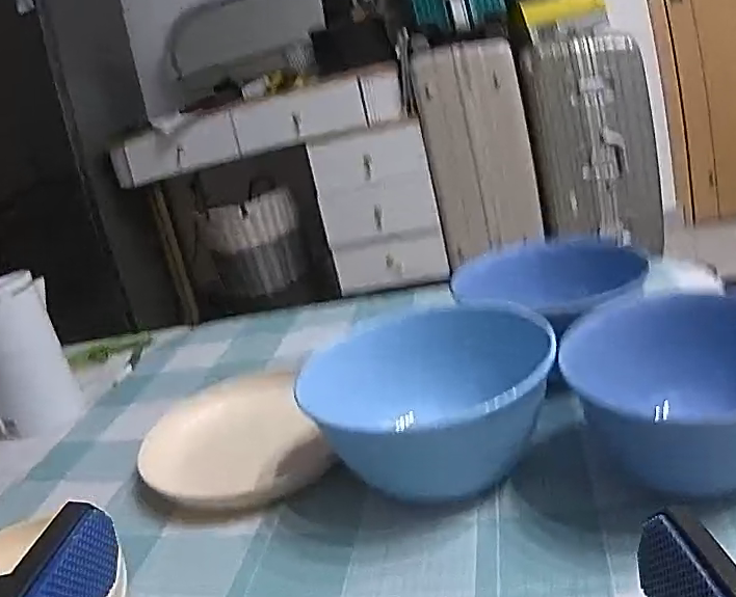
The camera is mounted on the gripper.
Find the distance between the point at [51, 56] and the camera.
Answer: 170.7 centimeters.
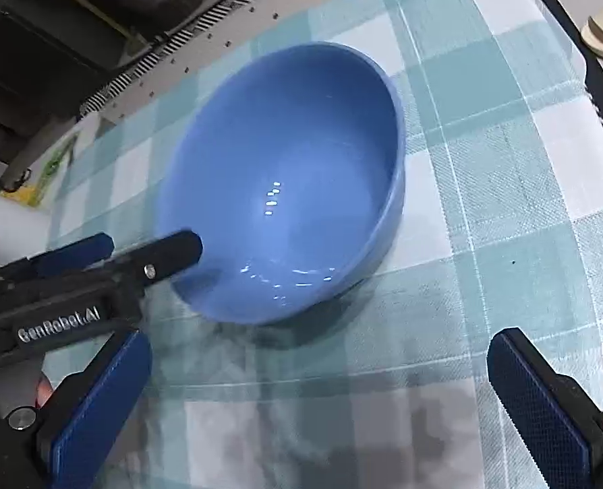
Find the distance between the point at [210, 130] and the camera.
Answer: 26.0 centimeters.
